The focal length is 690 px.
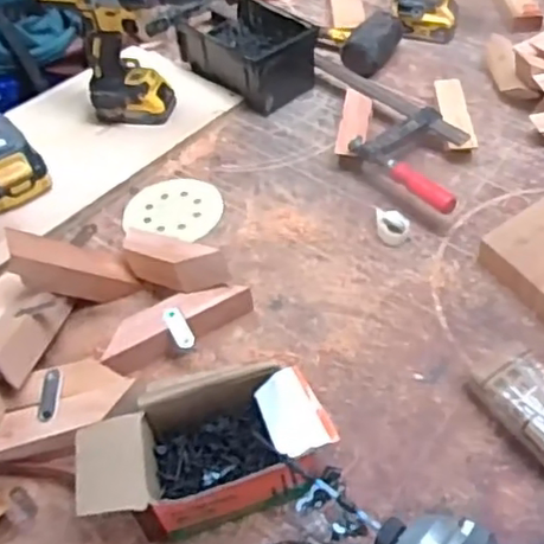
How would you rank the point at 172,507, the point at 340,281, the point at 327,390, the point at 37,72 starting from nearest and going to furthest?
the point at 172,507 < the point at 327,390 < the point at 340,281 < the point at 37,72

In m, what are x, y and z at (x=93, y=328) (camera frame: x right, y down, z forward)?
(-0.188, 0.057, 0.850)

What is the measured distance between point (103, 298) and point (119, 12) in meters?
0.366

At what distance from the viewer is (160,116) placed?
1044mm

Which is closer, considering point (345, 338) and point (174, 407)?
point (174, 407)

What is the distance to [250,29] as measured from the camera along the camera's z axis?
1.126m

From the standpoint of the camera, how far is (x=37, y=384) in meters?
0.759

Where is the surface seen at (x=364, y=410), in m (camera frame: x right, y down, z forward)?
(0.098, 0.139, 0.732)

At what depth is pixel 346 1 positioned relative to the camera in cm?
124.6

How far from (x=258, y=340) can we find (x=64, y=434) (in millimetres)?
202

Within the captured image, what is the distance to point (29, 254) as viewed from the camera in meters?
0.781

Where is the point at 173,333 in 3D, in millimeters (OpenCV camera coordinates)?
(-95, 59, 776)

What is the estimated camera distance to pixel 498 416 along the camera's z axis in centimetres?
67.8

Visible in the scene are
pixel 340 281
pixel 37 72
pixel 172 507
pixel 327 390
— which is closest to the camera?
pixel 172 507

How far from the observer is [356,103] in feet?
3.290

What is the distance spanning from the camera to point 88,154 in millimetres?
1018

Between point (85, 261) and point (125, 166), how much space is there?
0.719 feet

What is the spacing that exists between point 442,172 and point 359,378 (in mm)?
346

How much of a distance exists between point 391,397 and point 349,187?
327 millimetres

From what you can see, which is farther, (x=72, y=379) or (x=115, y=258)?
(x=115, y=258)

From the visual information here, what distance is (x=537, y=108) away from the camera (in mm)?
968

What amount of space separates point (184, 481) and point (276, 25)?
0.706 meters
